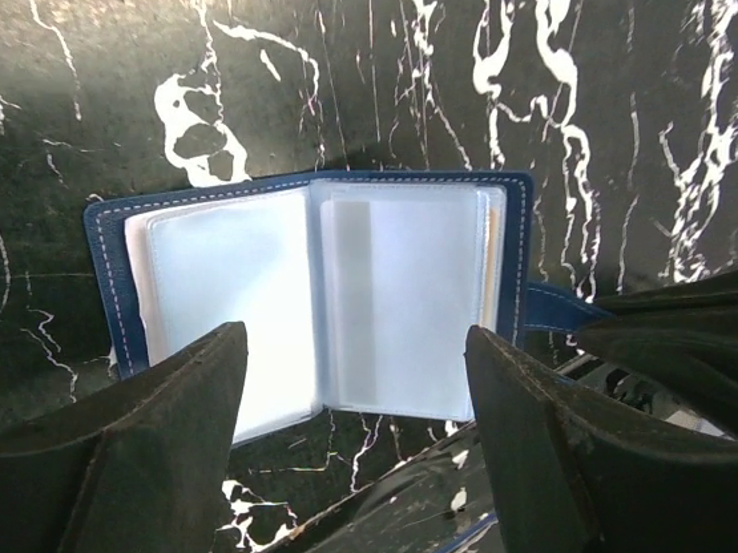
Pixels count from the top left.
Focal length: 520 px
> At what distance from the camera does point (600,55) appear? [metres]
0.257 m
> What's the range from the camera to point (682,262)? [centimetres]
35.8 cm
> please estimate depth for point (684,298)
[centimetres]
16.0 cm
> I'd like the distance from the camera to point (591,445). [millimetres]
70 mm
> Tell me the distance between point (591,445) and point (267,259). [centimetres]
13.8 cm
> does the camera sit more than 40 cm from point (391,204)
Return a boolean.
False
